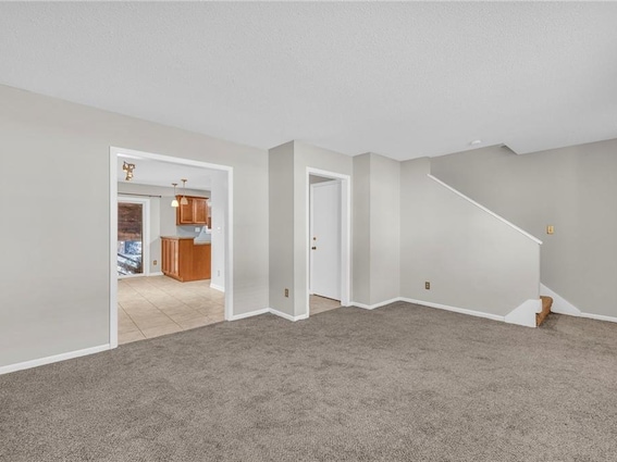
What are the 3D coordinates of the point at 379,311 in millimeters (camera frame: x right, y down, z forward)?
(1031, 1171, 4311)

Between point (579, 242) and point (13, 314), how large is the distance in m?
6.33

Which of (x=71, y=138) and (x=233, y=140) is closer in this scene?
(x=71, y=138)

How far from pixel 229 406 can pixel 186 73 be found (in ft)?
7.84

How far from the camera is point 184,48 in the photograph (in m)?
1.93

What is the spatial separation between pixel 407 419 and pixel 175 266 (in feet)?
20.8

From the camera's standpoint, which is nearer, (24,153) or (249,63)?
(249,63)

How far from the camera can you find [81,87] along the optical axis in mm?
2464

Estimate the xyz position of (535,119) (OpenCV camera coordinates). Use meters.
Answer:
(2.39, -1.18, 3.09)

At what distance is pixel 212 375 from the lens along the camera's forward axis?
7.93 feet

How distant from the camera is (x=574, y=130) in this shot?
11.3 feet

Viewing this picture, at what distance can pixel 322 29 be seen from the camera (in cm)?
175

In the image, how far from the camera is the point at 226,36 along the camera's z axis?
5.95 feet

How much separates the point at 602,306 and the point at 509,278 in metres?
1.29

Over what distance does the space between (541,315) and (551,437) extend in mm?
2454

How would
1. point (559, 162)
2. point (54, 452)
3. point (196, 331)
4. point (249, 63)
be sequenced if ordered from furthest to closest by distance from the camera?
point (559, 162), point (196, 331), point (249, 63), point (54, 452)

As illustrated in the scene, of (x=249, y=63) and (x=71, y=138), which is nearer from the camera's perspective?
(x=249, y=63)

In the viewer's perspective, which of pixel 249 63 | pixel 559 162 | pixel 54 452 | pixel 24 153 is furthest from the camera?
pixel 559 162

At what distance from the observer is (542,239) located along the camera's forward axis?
4.32 meters

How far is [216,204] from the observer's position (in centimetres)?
592

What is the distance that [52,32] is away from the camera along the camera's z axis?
1792 mm

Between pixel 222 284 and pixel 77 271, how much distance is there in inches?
125

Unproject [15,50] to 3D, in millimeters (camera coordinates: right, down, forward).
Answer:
(-1908, -1178, 1977)
